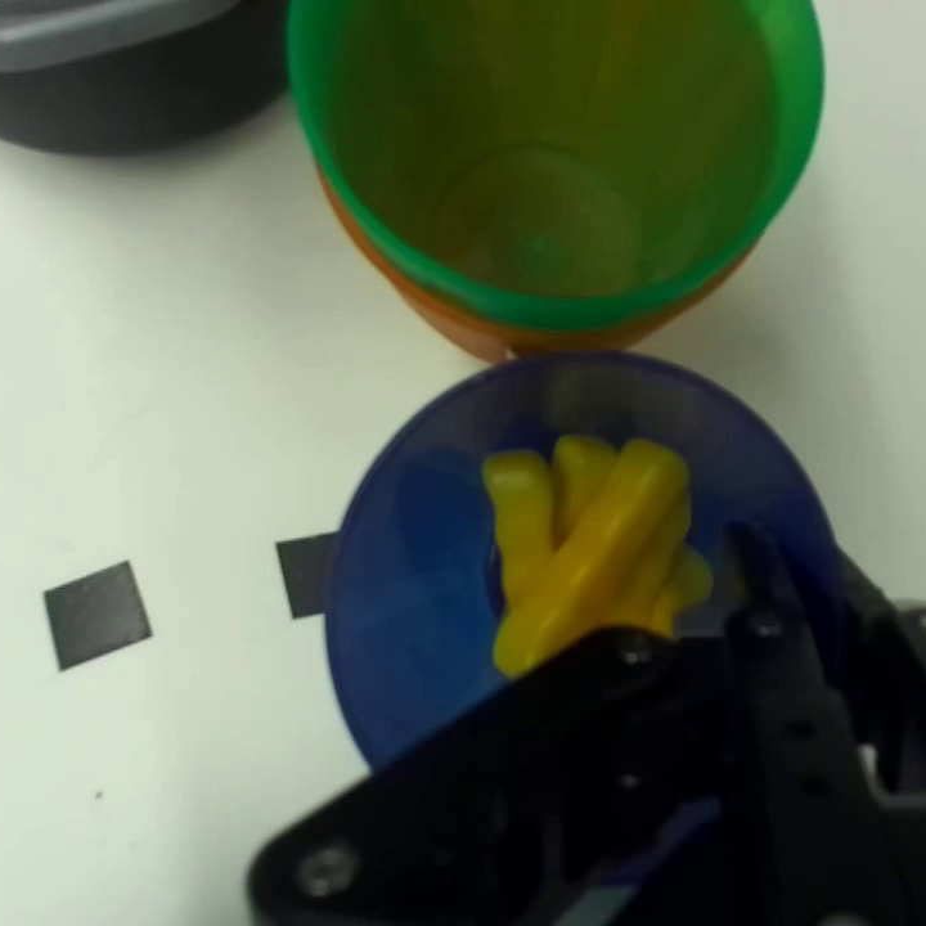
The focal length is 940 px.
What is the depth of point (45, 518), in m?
0.21
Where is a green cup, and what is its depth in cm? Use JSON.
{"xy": [549, 169], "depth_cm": 21.4}
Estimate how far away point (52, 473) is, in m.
0.21
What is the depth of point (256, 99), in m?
0.21
